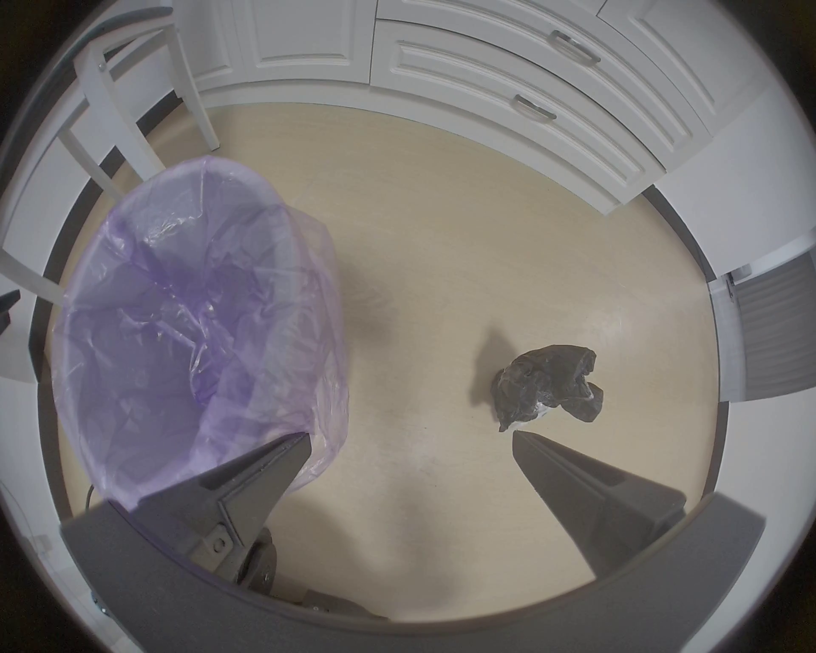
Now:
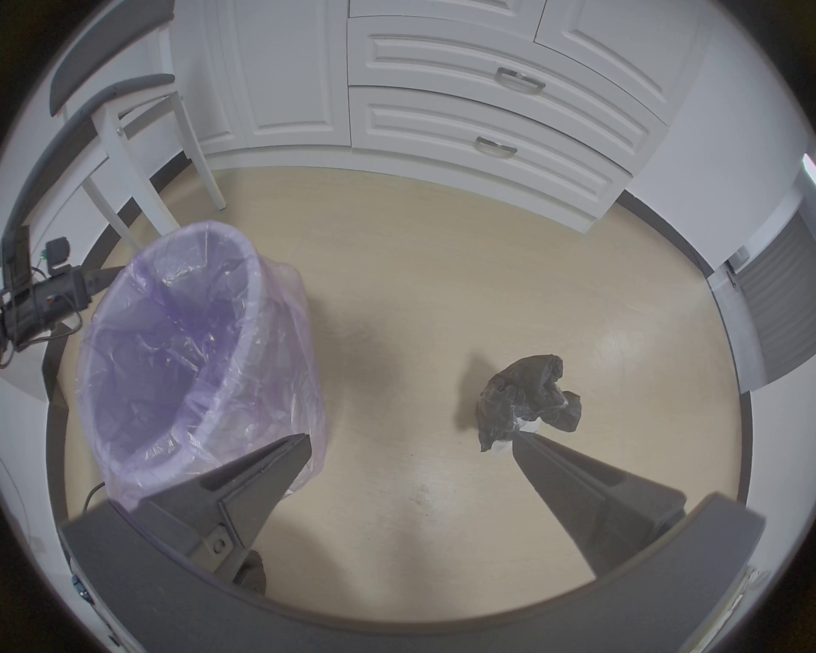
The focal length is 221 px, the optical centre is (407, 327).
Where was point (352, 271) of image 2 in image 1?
[366, 225]
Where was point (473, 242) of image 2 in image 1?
[498, 207]
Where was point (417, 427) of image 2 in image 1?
[432, 400]
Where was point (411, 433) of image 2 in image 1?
[425, 406]
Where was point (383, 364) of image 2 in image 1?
[400, 332]
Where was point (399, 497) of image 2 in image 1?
[410, 468]
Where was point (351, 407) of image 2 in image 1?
[364, 377]
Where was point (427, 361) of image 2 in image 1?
[446, 332]
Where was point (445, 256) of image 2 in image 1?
[468, 218]
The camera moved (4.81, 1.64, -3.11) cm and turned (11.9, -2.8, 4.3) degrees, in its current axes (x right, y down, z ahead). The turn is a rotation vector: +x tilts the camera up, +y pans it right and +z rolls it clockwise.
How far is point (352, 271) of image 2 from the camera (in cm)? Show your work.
Same point in image 1: (366, 225)
Lens distortion: small
With the camera's turn undone = (366, 225) rotated by (-11.9, 2.8, -4.3) degrees = (374, 280)
Parallax in x = 374 - 352 = 22 px
Pixels from centre = 374 - 407 = -33 px
Depth = (focal length * move right - pixels from centre * move ahead) / parallax = (221 * 4.81 - (-33) * (-3.11)) / 22 = (1063.01 - 102.63) / 22 = 960.38 / 22 = 43.7 cm
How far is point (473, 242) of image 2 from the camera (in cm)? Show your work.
Same point in image 1: (498, 207)
Lens distortion: too large to triangulate
Estimated depth ≈ 50.5 cm
